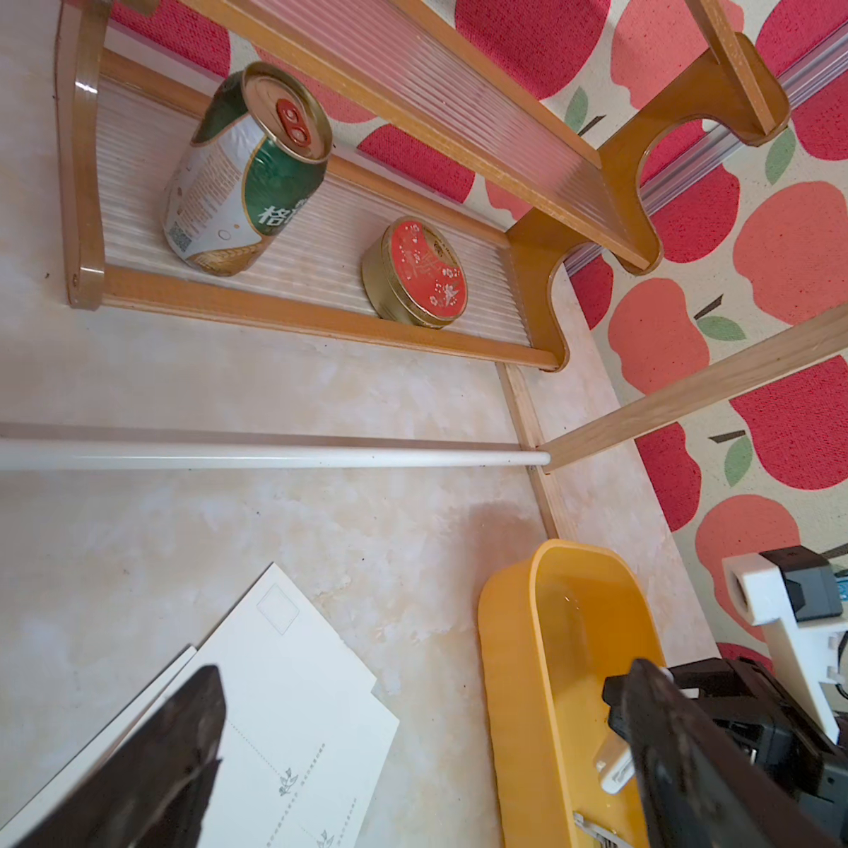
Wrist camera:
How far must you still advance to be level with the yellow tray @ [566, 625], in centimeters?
23.5cm.

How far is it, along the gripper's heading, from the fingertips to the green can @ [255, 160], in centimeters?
20.9cm.

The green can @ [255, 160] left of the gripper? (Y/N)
Y.

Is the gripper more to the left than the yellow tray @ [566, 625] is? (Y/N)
Y.

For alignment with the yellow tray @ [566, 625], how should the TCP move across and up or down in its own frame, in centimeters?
13.1cm right, 25.9cm down.

